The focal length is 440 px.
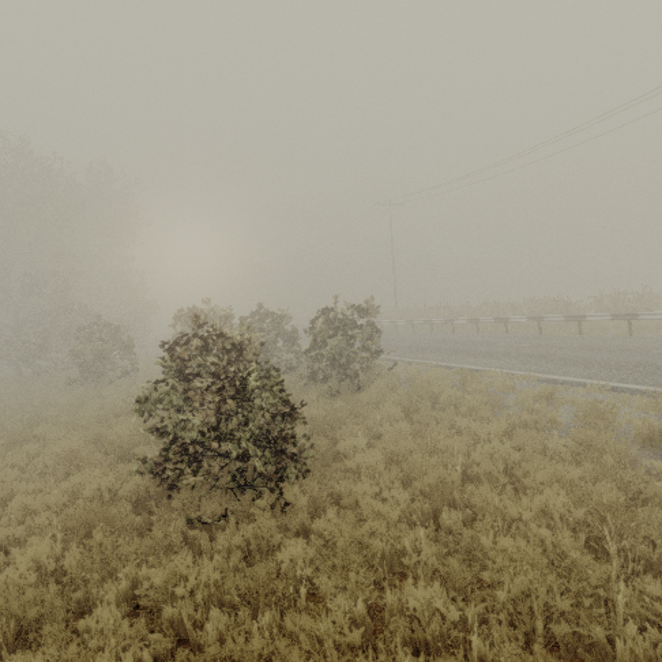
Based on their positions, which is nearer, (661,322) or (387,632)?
(387,632)

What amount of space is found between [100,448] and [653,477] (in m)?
10.2

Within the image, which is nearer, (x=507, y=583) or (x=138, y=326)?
(x=507, y=583)

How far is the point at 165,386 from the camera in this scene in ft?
24.7

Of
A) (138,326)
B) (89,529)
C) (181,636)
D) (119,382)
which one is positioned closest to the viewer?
(181,636)

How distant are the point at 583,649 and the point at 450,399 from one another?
6.95 meters

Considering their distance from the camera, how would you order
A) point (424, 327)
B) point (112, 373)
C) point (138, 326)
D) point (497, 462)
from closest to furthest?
1. point (497, 462)
2. point (112, 373)
3. point (424, 327)
4. point (138, 326)

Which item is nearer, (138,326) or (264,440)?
(264,440)

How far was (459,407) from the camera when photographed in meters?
10.9

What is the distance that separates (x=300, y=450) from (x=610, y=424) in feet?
17.2

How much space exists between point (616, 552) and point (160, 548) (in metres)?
4.85

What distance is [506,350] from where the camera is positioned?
1698cm

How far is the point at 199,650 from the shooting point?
403 cm

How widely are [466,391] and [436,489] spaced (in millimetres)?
6372

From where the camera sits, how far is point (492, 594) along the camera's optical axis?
14.2 ft

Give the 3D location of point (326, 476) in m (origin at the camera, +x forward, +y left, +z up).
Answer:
(7.59, 0.12, -2.44)

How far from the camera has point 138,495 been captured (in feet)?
23.4

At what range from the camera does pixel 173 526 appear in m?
5.84

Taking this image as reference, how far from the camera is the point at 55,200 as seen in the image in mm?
29383

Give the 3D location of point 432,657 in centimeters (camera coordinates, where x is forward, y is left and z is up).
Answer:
(387, -80, -267)

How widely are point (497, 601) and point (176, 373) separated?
231 inches
